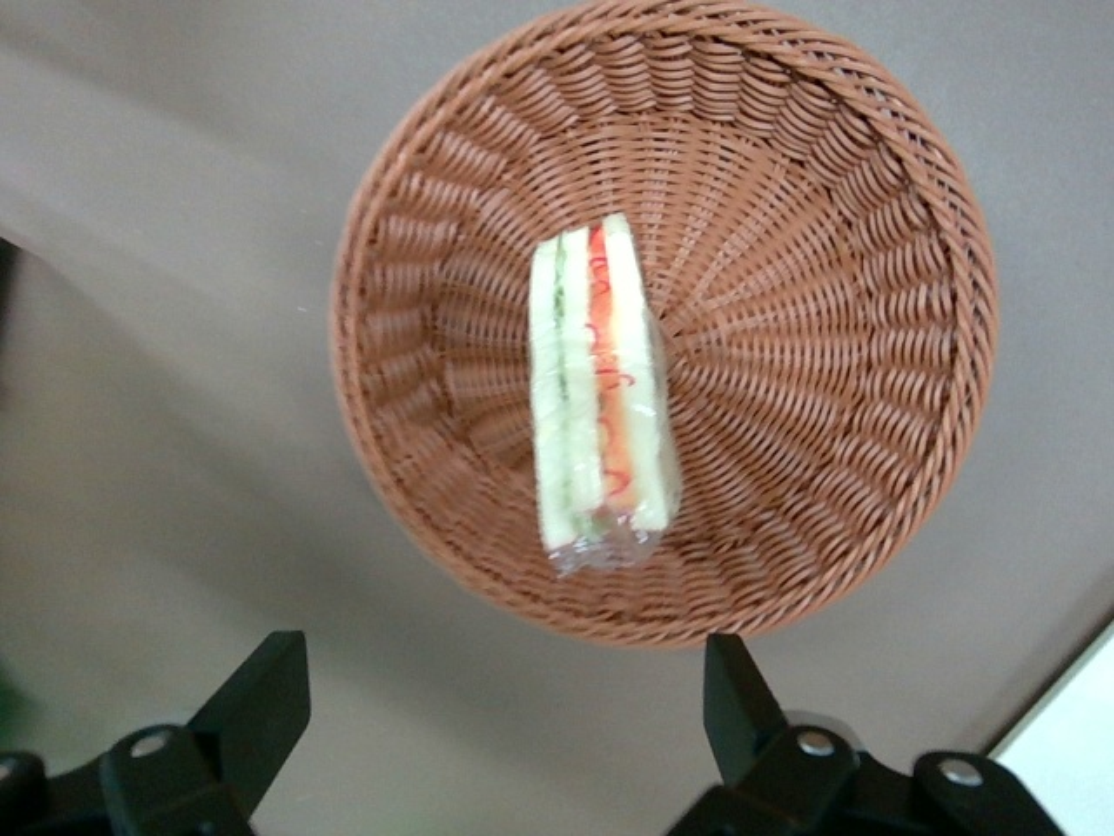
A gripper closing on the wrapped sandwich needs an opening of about 5.3 centimetres.
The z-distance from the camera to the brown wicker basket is 31.4 centimetres.
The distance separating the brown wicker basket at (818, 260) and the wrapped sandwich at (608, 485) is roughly 15.7 centimetres.
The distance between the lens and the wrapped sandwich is 25.0 centimetres.
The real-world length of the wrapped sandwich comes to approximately 14.4 centimetres.
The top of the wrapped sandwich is 12.8 centimetres above the table.
